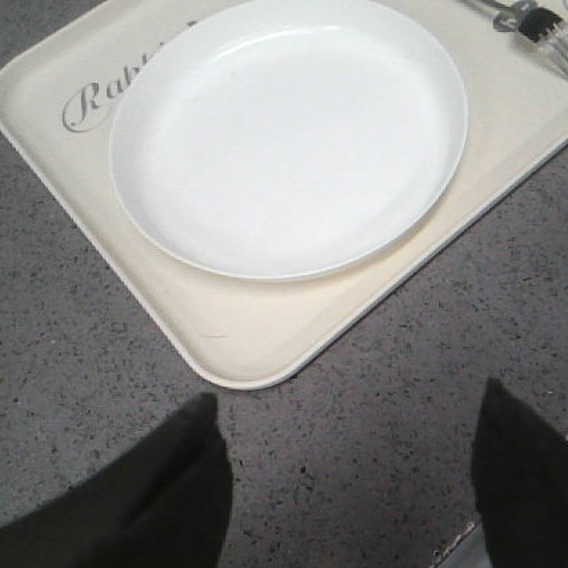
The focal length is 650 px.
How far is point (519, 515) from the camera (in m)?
0.097
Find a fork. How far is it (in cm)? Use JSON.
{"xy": [535, 23], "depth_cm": 35.0}
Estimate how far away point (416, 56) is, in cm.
35.5
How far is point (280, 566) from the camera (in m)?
0.258
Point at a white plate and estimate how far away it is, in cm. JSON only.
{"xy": [290, 136], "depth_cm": 35.0}
